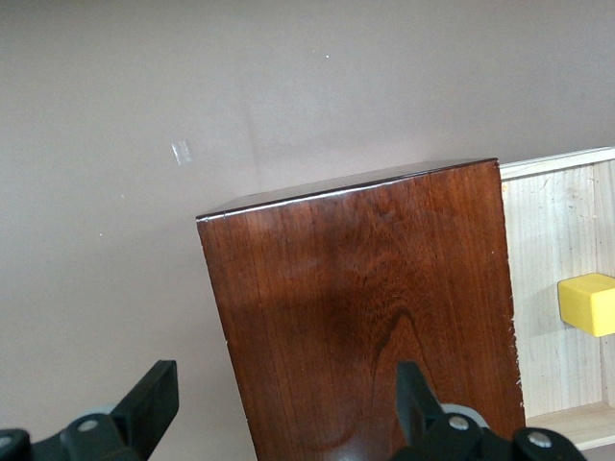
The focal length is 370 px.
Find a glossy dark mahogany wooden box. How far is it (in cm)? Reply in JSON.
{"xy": [347, 278], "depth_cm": 32.0}
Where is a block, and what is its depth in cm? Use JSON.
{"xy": [586, 295], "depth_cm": 39.1}
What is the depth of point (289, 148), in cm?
50.3
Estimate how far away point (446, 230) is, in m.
0.315
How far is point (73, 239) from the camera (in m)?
0.518
